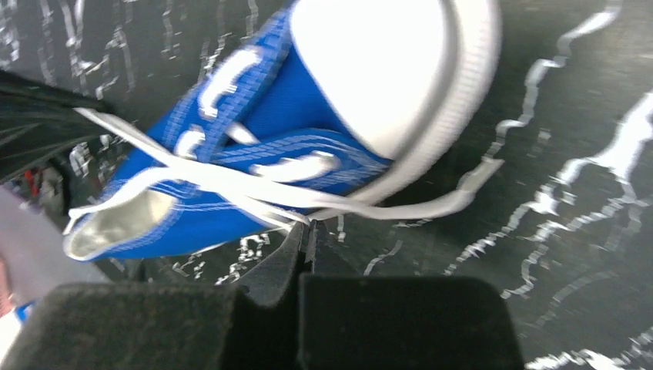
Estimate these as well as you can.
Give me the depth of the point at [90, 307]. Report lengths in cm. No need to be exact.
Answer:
3 cm
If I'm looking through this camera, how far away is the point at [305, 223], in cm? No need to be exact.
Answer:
14 cm
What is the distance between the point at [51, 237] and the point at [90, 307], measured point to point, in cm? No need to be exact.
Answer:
56 cm
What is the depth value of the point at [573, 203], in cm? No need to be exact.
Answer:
13 cm
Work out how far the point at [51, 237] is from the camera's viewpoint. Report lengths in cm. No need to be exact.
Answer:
46 cm
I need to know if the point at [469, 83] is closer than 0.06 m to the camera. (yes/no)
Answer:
no
